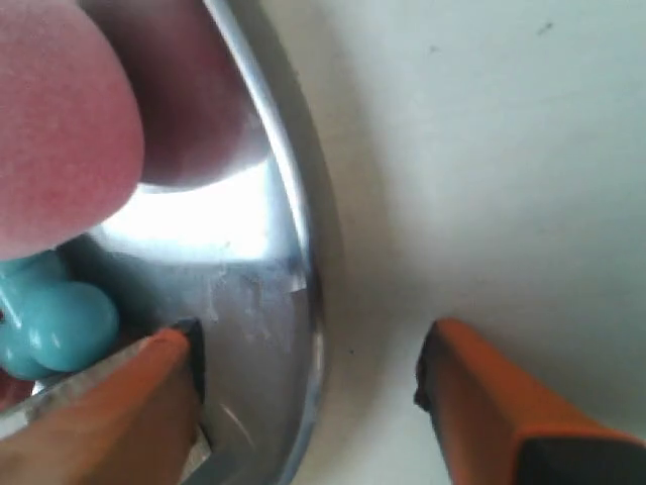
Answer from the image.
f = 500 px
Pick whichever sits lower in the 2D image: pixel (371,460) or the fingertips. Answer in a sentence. Pixel (371,460) is lower in the 2D image.
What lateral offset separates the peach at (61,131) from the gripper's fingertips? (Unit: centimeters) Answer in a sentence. Compared with the fingertips, the peach at (61,131) sits off to the side by 5.8 centimeters left.
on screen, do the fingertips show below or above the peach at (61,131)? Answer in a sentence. The fingertips appear below the peach at (61,131) in the 2D image.
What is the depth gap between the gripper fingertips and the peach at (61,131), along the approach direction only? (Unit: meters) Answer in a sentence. The peach at (61,131) lies ahead of the gripper tips, along the gripper axis, by 0.013 meters.
